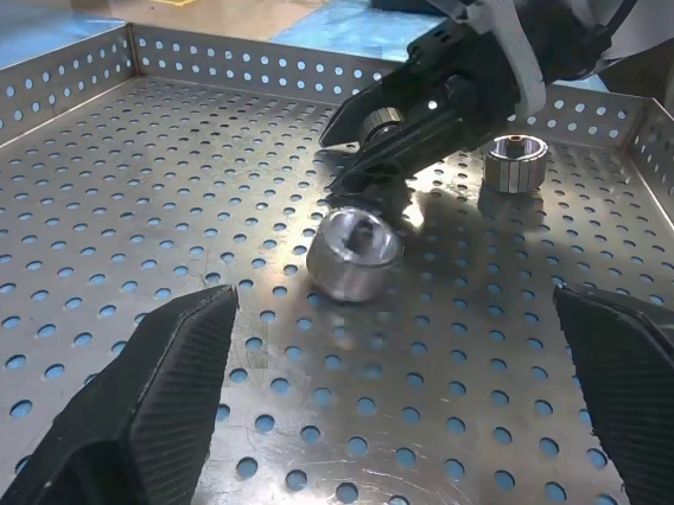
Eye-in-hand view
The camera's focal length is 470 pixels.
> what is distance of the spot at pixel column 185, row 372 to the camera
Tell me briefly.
Roughly 7.5 centimeters.
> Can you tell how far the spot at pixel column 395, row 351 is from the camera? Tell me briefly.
17.2 centimeters or so.
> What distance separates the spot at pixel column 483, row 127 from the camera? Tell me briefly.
Somewhere near 23.8 centimeters.
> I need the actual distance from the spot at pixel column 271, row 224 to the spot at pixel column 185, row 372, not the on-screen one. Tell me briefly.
The distance is about 16.0 centimeters.
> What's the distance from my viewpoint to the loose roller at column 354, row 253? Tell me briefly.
That's 18.7 centimeters.
